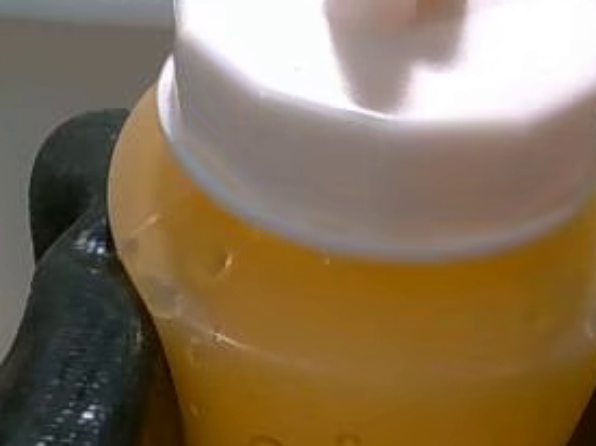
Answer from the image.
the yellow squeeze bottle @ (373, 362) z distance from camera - 6.1 cm
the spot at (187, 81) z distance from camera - 6.1 cm
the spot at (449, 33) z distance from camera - 6.0 cm
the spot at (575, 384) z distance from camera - 6.8 cm
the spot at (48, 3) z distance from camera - 20.4 cm
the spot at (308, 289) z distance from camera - 6.0 cm
